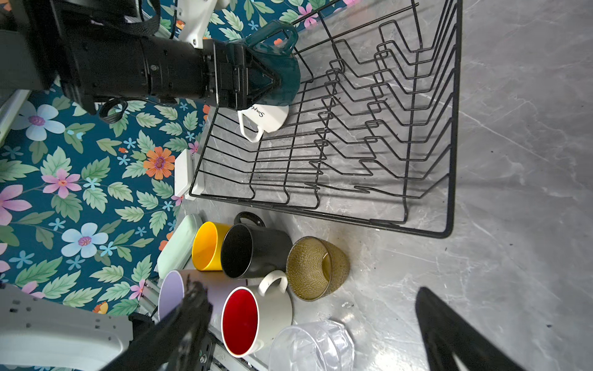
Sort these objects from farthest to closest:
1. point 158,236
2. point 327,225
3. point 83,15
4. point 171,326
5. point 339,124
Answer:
point 158,236 → point 339,124 → point 327,225 → point 83,15 → point 171,326

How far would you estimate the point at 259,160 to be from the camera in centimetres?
51.1

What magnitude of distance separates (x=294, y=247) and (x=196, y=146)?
0.704 metres

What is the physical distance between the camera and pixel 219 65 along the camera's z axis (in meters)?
0.227

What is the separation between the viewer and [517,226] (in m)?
0.226

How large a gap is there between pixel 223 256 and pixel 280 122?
0.277 m

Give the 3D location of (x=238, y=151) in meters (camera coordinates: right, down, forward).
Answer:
(-0.197, -0.073, 0.576)

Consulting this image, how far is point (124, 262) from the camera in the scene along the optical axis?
24.95 inches

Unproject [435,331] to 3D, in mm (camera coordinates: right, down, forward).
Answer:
(49, 57, 82)

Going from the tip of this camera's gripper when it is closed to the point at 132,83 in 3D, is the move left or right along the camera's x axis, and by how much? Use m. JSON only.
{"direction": "left", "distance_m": 0.167}

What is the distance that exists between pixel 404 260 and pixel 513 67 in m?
0.275

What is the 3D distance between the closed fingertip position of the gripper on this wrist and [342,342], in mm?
258

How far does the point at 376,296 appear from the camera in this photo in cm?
28.5

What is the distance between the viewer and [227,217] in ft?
1.721

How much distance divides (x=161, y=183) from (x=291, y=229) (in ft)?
1.898

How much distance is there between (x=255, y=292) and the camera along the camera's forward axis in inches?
12.13

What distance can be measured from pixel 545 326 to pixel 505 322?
0.094 feet

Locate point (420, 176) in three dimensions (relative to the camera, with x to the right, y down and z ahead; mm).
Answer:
(156, -4, 296)

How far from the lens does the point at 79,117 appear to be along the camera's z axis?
56.4 centimetres

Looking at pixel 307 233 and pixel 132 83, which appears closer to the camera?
pixel 132 83

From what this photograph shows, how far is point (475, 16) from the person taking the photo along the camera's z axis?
1.035 feet

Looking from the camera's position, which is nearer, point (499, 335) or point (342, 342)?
point (499, 335)

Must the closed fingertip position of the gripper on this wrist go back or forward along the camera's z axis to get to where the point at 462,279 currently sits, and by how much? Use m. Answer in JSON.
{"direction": "forward", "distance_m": 0.145}

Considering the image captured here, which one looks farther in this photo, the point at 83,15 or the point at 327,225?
the point at 327,225

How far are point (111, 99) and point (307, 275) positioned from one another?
300mm

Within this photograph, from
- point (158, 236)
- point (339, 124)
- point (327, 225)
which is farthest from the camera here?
point (158, 236)

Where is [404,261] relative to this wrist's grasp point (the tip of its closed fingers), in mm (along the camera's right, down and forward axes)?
(127, 52, 184)
